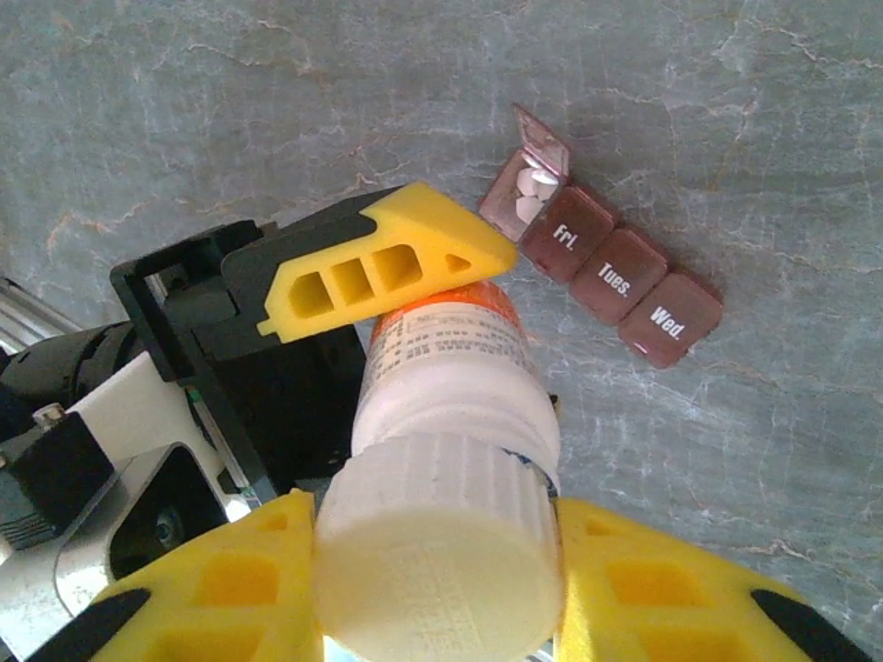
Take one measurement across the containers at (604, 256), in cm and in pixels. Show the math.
Real span ≈ 11.3 cm
Endpoints: (506, 162), (695, 342)
Span in the image = √((695 - 506)² + (342 - 162)²) = 261 px
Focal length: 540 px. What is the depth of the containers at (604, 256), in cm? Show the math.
Distance = focal length · real span / span in the image = 540 · 11.3 / 261 = 23.4 cm
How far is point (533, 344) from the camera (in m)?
0.290
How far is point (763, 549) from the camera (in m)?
0.268
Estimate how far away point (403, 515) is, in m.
0.075
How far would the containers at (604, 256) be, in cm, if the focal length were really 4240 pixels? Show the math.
Distance = focal length · real span / span in the image = 4240 · 11.3 / 261 = 183.6 cm
